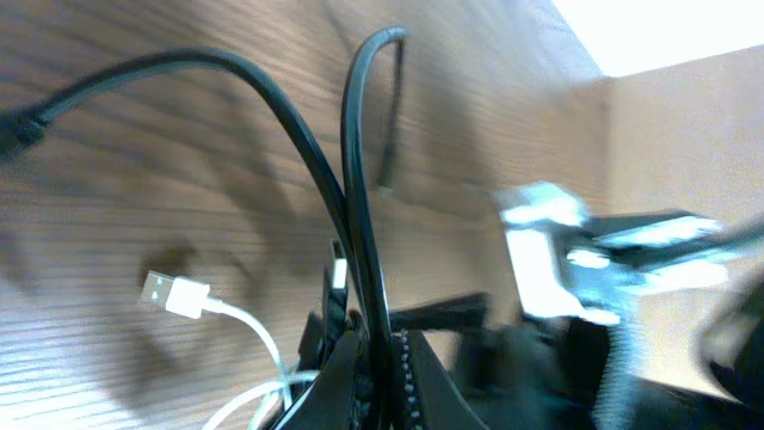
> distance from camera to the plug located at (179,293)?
18.2 centimeters
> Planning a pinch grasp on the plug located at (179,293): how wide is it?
1.6 centimeters
